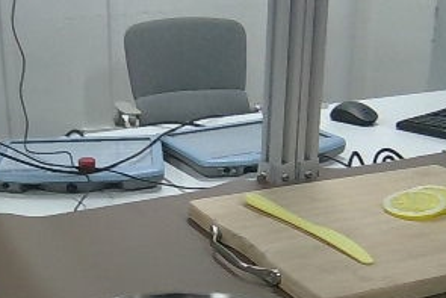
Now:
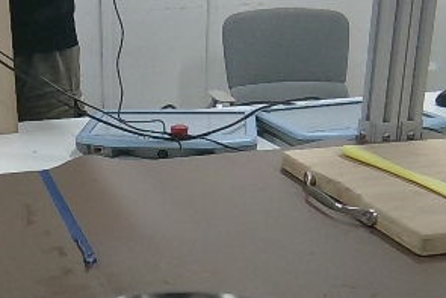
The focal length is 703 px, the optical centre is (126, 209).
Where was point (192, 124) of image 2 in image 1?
[99, 155]
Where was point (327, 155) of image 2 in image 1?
[230, 204]
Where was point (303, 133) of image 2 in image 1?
[207, 160]
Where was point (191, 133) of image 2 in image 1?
[98, 166]
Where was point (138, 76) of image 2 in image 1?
[42, 87]
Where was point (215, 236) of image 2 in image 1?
out of view
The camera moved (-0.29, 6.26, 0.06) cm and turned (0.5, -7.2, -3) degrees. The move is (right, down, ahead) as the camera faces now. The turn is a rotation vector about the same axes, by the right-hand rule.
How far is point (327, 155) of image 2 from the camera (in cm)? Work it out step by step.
Same point in image 1: (230, 204)
Lens distortion: small
Without the rotation = (230, 204) rotated by (-0.5, 7.2, 3) degrees = (322, 218)
Disparity in y = 218 - 155 = 63 px
Pixels from centre = 218 - 209 = 9 px
Depth = (focal length × move down - pixels from centre × move ahead) / disparity = (703 × 6.26 - 9 × 0.06) / 63 = (4400.78 - 0.54) / 63 = 4400.24 / 63 = 69.8 cm
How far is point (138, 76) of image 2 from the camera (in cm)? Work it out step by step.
Same point in image 1: (42, 87)
Lens distortion: small
Without the rotation = (42, 87) rotated by (-0.5, 7.2, 3) degrees = (137, 92)
Disparity in y = 92 - 76 = 16 px
Pixels from centre = 92 - 209 = -117 px
Depth = (focal length × move down - pixels from centre × move ahead) / disparity = (703 × 6.26 - (-117) × 0.06) / 16 = (4400.78 - (-7.02)) / 16 = 4407.8 / 16 = 275.5 cm
